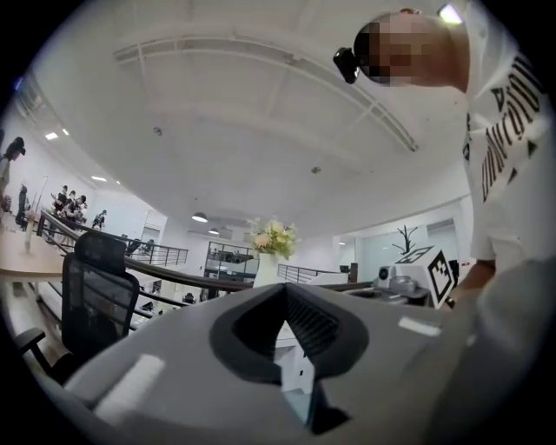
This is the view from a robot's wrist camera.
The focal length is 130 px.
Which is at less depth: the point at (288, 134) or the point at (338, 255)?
I'd say the point at (288, 134).
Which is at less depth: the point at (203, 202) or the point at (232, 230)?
I'd say the point at (203, 202).
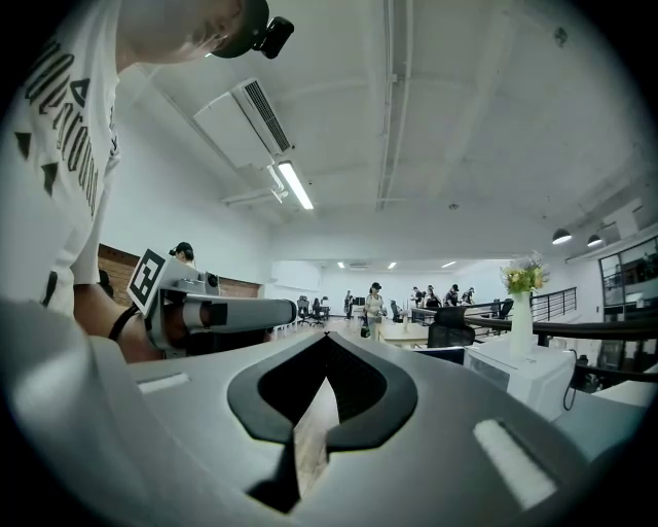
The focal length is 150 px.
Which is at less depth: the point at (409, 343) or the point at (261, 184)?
I'd say the point at (409, 343).
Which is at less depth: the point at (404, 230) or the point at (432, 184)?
I'd say the point at (432, 184).
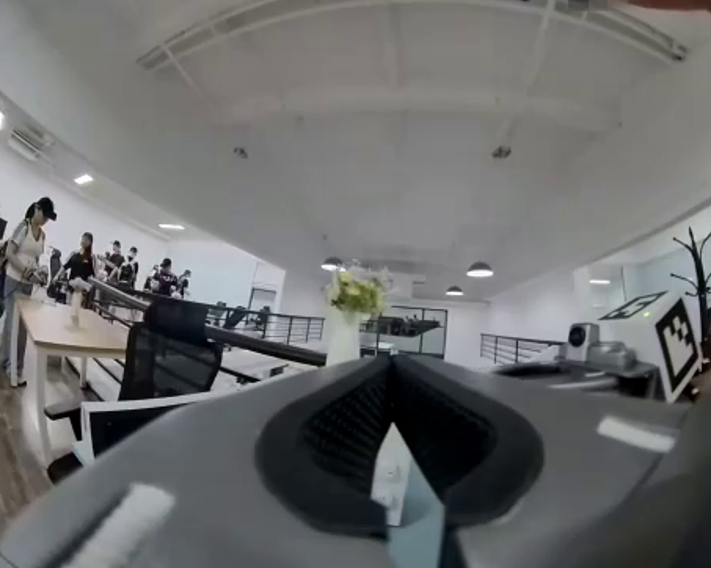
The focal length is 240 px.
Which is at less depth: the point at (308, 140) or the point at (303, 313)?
I'd say the point at (308, 140).
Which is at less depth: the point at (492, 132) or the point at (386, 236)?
I'd say the point at (492, 132).
